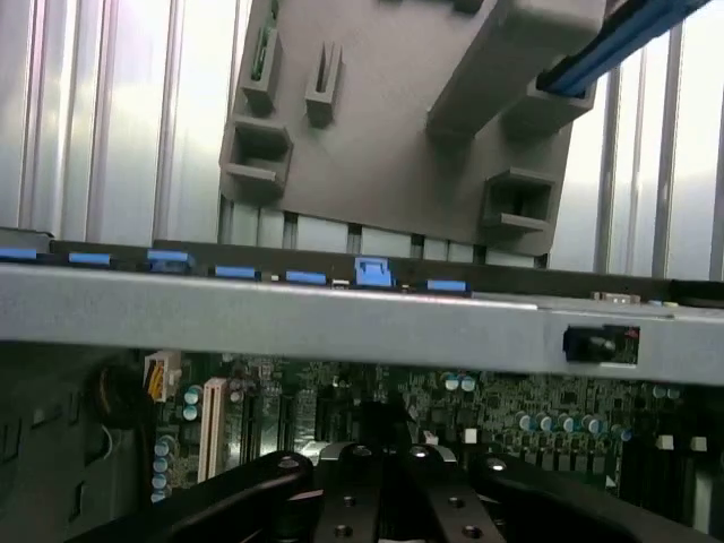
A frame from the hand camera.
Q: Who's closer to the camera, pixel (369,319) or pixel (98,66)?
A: Pixel (369,319)
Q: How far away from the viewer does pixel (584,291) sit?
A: 26.5 cm
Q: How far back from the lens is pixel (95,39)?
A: 26.5 cm
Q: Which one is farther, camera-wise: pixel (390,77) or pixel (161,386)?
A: Pixel (390,77)
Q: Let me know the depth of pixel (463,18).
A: 27.5 cm
